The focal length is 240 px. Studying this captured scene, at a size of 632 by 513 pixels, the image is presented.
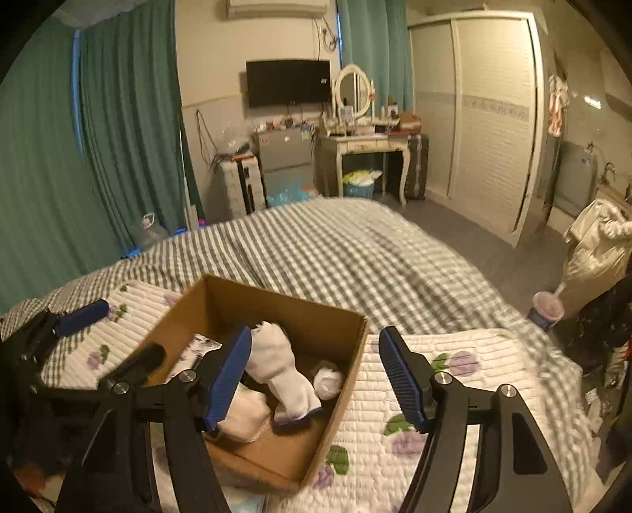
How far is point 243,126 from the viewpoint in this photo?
1.626 meters

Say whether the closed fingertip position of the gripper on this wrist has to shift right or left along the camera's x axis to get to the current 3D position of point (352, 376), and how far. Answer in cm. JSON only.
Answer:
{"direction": "right", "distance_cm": 3.3}

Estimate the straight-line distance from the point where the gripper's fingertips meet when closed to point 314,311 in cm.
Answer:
13.7

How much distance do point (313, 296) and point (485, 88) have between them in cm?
223.3

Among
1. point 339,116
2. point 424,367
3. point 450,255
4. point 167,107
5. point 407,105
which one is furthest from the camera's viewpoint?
point 407,105

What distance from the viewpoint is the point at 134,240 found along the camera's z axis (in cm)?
180.5

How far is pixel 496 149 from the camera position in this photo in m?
1.432

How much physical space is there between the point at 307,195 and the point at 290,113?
3.014 ft

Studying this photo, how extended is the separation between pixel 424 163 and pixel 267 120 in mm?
1549

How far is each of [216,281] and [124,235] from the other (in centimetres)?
217.8

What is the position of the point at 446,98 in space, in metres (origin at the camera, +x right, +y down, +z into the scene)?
(1.253, -1.594, 1.669)

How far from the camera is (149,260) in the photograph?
473 mm

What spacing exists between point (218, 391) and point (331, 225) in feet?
1.662

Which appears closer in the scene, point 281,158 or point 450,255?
point 450,255

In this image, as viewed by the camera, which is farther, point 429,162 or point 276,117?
point 429,162

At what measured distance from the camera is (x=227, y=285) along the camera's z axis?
29.4cm

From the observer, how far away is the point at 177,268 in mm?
453

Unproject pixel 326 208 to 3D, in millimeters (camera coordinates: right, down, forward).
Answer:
(29, -148, 636)

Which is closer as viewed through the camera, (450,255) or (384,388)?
(384,388)

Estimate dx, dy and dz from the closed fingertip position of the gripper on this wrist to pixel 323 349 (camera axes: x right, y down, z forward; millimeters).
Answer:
(10, 71, 165)

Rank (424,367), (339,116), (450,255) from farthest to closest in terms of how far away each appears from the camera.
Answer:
(339,116) > (450,255) > (424,367)

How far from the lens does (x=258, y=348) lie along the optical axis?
0.811 feet

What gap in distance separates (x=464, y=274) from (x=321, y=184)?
6.011 feet

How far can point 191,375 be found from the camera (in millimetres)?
76

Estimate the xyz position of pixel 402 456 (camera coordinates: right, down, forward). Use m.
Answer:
(0.092, 0.203, 0.184)

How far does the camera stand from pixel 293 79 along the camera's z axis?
1.609 meters

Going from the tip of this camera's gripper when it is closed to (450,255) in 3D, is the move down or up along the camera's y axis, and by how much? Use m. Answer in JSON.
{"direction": "up", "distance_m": 0.054}
